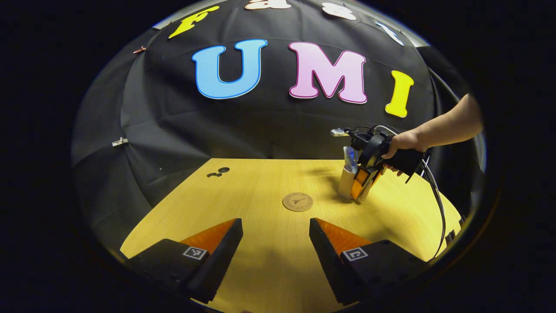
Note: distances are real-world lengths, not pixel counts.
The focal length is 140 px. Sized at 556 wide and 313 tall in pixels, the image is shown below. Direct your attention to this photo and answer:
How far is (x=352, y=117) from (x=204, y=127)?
679mm

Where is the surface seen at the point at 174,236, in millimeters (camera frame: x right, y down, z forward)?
(-247, 208, 217)

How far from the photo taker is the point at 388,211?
27.4 centimetres

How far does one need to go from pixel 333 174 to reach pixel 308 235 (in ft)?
1.067

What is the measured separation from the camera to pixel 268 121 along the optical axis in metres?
0.565

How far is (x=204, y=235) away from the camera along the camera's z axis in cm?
9.7

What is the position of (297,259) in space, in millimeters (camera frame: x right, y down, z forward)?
(37, 210, 197)

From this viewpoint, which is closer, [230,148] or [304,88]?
[304,88]

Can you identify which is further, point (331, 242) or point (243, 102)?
point (243, 102)

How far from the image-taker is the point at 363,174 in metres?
0.286

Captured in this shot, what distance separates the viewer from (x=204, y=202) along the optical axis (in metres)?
0.361

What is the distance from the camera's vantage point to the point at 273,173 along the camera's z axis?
0.538 metres

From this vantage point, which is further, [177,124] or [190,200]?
[177,124]

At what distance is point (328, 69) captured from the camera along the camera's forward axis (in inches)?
17.04

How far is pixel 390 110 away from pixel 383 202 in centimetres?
55.1

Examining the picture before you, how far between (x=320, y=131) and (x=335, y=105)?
151mm

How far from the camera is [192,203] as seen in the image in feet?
1.143

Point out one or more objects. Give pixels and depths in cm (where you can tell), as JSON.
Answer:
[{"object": "table", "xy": [260, 182], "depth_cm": 47.2}, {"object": "coaster", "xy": [297, 201], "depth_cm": 36.8}, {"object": "cable", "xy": [442, 213]}, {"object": "cup", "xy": [345, 184], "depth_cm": 36.4}]
